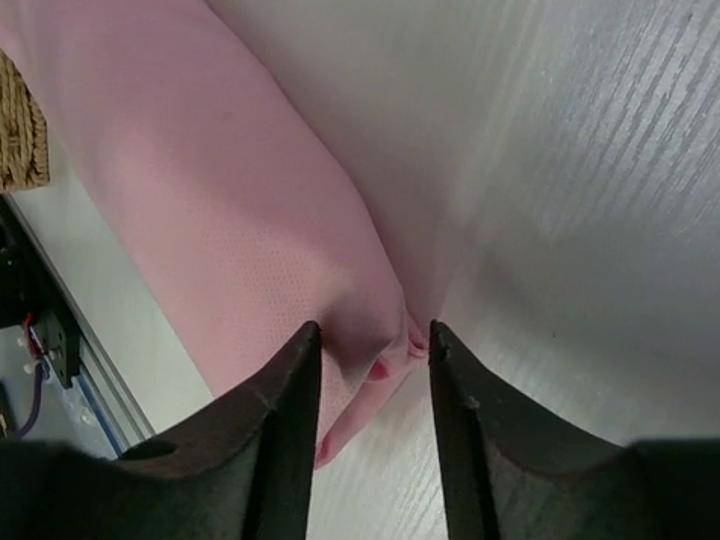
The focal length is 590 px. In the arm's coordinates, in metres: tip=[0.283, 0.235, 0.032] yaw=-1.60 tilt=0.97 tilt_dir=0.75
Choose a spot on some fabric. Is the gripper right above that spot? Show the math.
Fabric: pixel (248, 233)
Spot straight below the gripper: (375, 336)
Gap right in the picture: about -0.036 m
Gap up in the picture: about 0.023 m
Picture right, in the arm's axes = (cos(yaw), sin(yaw)) = (cos(-1.60), sin(-1.60)) = (-0.029, -1.000)
Picture up, in the arm's axes = (-sin(yaw), cos(yaw)) = (1.000, -0.029)
Move = gap right * picture right + gap up * picture up = -0.036 * (-0.029, -1.000) + 0.023 * (1.000, -0.029) = (0.024, 0.035) m
New position = tip + move = (0.283, 0.235) + (0.024, 0.035) = (0.307, 0.270) m
Distance to move = sqrt(0.024^2 + 0.035^2) = 0.042 m
Lined up (within 0.02 m)? 0.042 >= 0.02, so no
